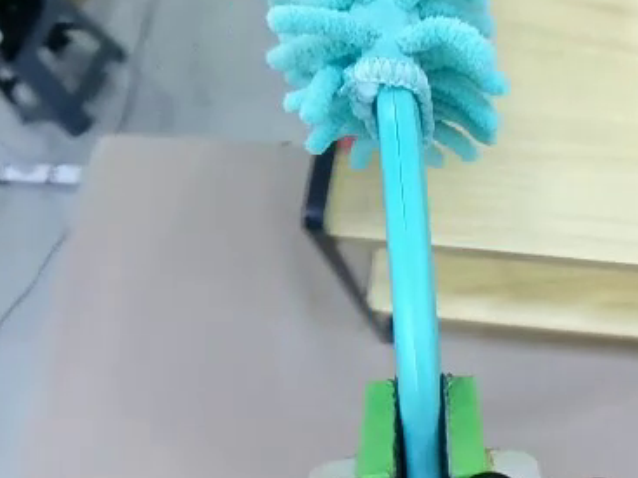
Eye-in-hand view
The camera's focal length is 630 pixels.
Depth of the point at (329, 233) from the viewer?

11.6 in

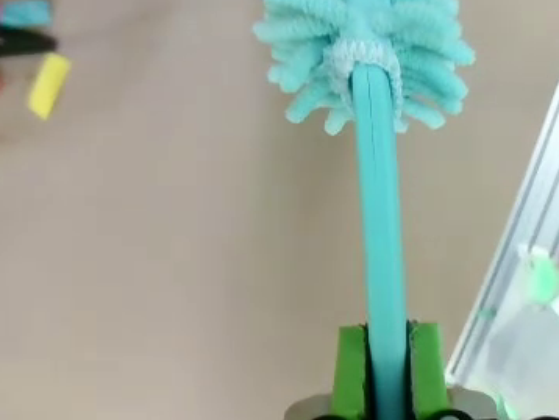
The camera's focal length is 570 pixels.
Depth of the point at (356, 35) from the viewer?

5.3 in

